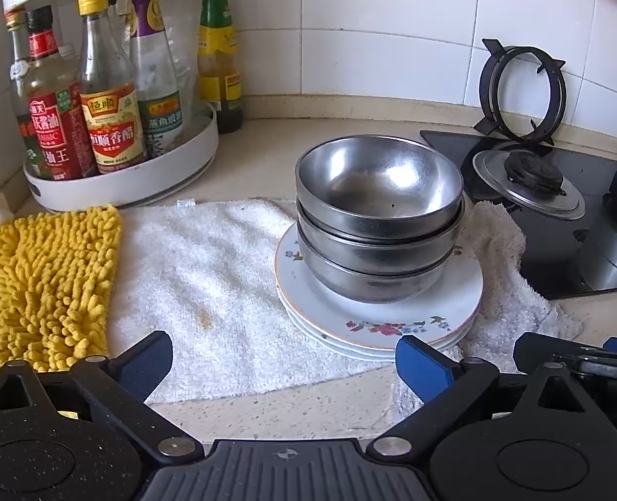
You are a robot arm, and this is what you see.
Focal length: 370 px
the white towel at (209, 276)/the black gas hob at (556, 216) closer to camera: The white towel.
the spot at pixel (520, 14)/the yellow chenille mat at (28, 294) closer to camera: The yellow chenille mat at (28, 294).
the spot at pixel (466, 454)/the spot at pixel (344, 145) closer to camera: The spot at pixel (466, 454).
the spot at pixel (73, 286)/the spot at pixel (126, 106) closer to camera: The spot at pixel (73, 286).
